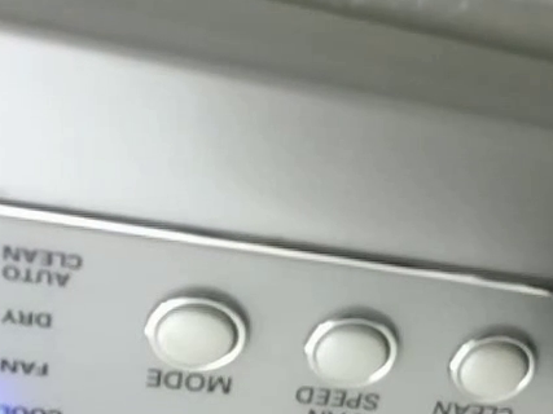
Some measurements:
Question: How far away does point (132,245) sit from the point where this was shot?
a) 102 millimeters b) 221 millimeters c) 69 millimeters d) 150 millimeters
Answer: d

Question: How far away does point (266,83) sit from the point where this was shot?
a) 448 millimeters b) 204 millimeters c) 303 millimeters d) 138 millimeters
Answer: d

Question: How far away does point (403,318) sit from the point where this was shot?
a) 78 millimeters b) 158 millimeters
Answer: b

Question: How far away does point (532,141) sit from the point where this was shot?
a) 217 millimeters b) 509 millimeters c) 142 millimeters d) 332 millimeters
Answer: c

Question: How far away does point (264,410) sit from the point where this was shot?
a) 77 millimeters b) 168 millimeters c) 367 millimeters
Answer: b

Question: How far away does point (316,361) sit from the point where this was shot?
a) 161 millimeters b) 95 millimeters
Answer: a

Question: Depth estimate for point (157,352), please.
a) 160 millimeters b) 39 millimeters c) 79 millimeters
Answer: a

